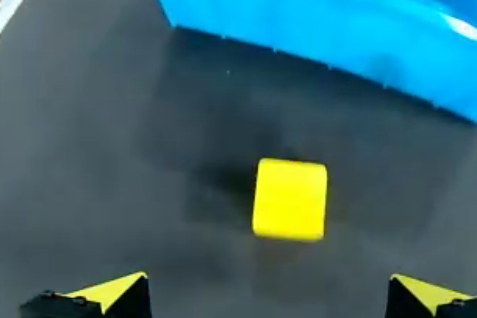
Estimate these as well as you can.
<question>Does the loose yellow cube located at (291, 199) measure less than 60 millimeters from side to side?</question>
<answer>yep</answer>
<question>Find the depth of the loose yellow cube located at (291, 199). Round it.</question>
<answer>about 5 inches</answer>
